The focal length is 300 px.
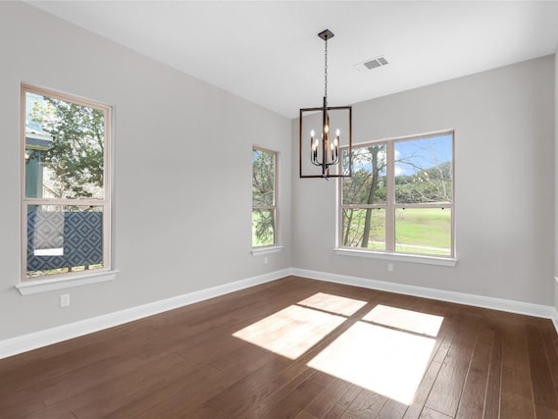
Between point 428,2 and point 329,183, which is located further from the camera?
point 329,183

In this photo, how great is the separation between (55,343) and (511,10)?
5175 mm

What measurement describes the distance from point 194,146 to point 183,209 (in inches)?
34.3

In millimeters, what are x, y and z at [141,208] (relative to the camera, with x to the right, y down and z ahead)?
(-1602, -12, 3520)

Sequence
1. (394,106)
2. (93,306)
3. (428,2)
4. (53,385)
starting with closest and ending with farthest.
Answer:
(53,385)
(428,2)
(93,306)
(394,106)

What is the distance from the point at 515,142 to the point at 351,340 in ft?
10.2

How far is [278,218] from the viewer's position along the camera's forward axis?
555 cm

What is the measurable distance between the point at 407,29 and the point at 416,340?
121 inches

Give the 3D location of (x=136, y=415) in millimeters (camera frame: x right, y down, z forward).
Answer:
(-869, 1261, 1845)

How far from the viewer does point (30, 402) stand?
199cm

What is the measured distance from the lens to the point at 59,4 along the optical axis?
2725 mm

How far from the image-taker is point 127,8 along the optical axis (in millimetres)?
2757

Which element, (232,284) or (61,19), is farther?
(232,284)

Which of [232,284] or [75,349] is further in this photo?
[232,284]

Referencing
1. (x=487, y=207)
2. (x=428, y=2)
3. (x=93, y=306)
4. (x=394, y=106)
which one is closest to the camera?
(x=428, y=2)

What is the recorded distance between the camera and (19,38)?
2.67m

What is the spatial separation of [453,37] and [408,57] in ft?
1.65

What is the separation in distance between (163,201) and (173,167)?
1.51 feet

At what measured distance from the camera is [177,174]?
388 centimetres

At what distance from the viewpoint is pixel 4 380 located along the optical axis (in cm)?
224

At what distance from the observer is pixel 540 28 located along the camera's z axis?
2.90 m

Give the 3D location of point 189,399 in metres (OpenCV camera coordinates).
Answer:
(-0.59, 1.26, 1.99)

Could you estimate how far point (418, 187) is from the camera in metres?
4.43
